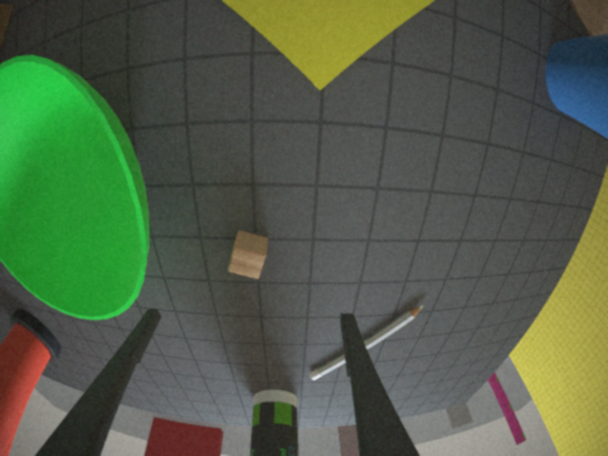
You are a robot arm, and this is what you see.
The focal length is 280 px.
(1) Of the pencil @ (369, 341) and the cube @ (248, 255), is the latter farther from the camera? Write 1 for yes and 0 for no.
Solution: 0
(2) Which is farther from the spot the photo was taken from, the bottle @ (275, 424) or pixel (76, 260)? Tell me briefly.
Solution: That would be the bottle @ (275, 424).
(3) How far is the bowl @ (68, 192) from where the picture was taken? Tell me briefly.
Solution: The depth is 147 mm.
(4) depth of pixel (68, 53)
Tell me briefly.
Solution: Roughly 104 mm from the viewpoint.
(5) From the camera's point of view, how much farther is pixel (520, 265) than pixel (130, 232)? Tell me briefly.
Solution: Pixel (520, 265) sits 50 mm further back.
(6) Determine whether pixel (111, 27) or pixel (551, 193) is closer to the camera. Tell me briefly.
Solution: Pretty sure it's pixel (111, 27).
